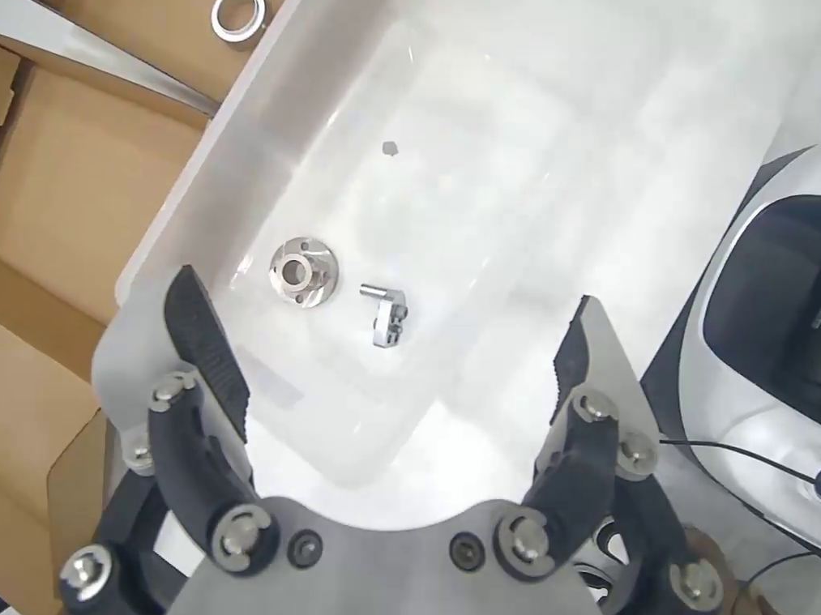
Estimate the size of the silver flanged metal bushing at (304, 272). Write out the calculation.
Real size ~ 5.4 cm
Opposite edges: (283, 244), (324, 300)
Apparent size = sqrt((324 - 283)**2 + (300 - 244)**2) = 69 px
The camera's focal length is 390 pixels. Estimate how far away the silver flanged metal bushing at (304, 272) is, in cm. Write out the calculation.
Depth = focal length * real size / apparent size = 390 * 5.4 / 69 = 30.5 cm
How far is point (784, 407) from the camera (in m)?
0.443
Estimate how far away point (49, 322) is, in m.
0.313
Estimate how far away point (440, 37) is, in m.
0.284
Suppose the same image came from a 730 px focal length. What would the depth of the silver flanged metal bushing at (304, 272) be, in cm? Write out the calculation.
Depth = focal length * real size / apparent size = 730 * 5.4 / 69 = 57.1 cm
